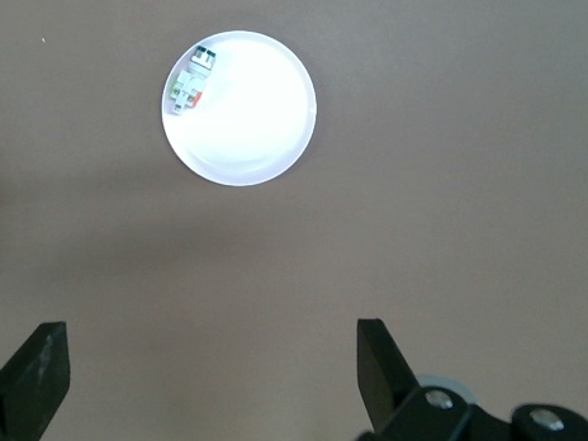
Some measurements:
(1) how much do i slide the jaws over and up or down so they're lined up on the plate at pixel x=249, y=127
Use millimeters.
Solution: Right 20 mm, up 38 mm.
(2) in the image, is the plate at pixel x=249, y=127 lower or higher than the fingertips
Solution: Higher.
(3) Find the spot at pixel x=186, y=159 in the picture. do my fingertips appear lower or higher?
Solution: Lower.
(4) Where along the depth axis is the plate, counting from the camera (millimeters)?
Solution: 602 mm.
